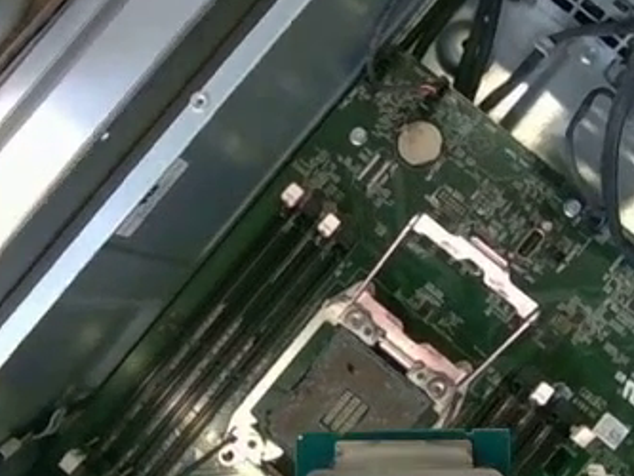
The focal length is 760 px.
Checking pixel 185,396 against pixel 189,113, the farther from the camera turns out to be pixel 185,396.
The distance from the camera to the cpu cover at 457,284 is 33.3cm.
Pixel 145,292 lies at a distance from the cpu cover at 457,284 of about 13.3cm.
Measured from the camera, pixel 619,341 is 32.5cm away.
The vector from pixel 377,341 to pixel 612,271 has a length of 10.9cm.
